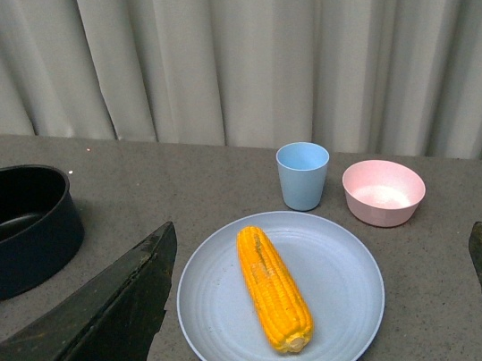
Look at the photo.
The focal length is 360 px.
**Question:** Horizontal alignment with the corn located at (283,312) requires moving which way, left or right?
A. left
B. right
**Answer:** A

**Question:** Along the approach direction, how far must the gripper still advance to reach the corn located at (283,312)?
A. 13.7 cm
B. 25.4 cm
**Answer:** A

